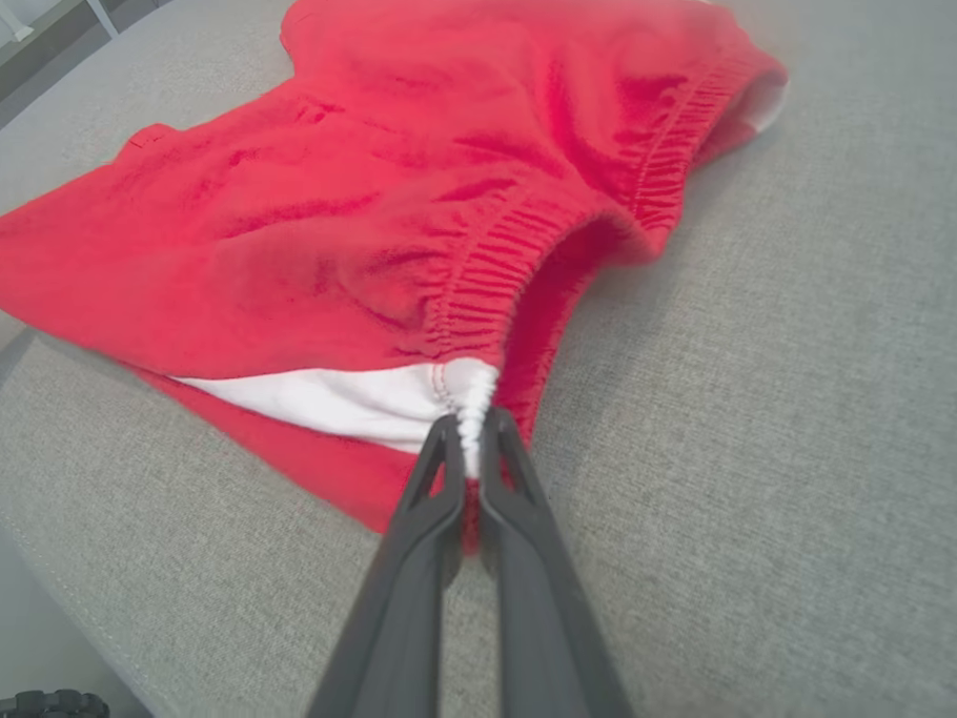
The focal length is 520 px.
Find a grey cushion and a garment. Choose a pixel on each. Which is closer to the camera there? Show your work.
Grey cushion: pixel (836, 435), depth ≈ 12.9 cm
Garment: pixel (471, 146), depth ≈ 18.7 cm
Comparison: 12.9 < 18.7
Answer: grey cushion
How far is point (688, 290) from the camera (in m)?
0.162
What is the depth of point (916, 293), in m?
0.142
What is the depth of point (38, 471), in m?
0.229
